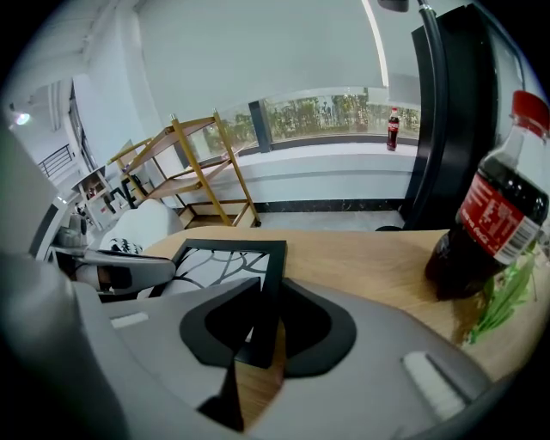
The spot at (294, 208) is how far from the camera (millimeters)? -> 849
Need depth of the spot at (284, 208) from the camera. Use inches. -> 34.1
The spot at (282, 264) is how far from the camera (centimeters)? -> 11.8
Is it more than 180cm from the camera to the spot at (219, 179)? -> no
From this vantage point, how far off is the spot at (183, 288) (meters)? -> 0.110
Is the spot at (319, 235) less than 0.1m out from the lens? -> no
